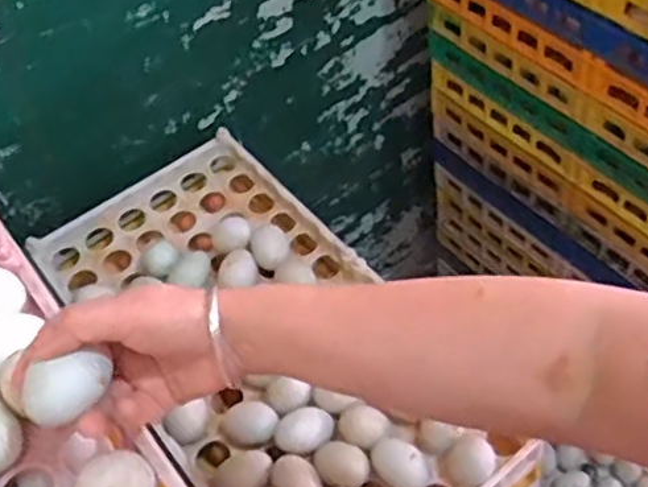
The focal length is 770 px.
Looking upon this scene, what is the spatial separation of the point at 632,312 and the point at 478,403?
0.09 m

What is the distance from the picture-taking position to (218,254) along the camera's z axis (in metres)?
0.92

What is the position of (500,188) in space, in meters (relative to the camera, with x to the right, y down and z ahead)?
(0.275, -0.086, 1.159)

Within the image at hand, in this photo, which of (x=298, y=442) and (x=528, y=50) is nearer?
(x=298, y=442)

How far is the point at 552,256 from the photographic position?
3.739 ft

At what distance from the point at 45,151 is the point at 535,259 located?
0.72 m

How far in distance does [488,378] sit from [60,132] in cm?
71.2

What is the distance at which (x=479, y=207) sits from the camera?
48.95 inches

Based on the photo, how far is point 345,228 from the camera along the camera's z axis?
1.36 m

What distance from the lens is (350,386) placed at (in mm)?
440

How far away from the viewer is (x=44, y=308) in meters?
0.57

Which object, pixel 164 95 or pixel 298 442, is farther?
pixel 164 95

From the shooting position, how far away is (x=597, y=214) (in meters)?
1.01

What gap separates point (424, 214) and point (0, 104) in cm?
79.6

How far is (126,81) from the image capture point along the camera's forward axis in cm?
94.9

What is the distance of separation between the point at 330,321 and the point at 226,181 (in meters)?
0.63

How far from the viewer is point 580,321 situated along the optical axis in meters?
0.38

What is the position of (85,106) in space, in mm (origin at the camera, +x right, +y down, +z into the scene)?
(-281, -164, 944)

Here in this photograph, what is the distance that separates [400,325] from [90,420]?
188mm

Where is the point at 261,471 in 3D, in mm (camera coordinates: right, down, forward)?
(-56, 218, 747)
